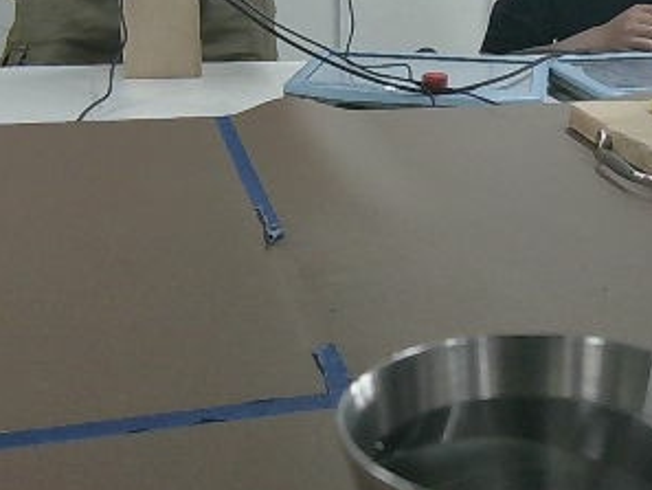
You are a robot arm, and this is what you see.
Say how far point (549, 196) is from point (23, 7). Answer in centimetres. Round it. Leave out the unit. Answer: 124
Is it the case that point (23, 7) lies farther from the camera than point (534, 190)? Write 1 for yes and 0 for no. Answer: 1
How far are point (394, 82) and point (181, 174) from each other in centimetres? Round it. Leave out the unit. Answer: 59
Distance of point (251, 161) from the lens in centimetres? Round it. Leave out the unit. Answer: 63
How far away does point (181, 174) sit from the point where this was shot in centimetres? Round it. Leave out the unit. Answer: 61
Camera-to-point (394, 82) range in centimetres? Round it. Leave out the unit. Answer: 116
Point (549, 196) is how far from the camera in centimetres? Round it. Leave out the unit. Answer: 57
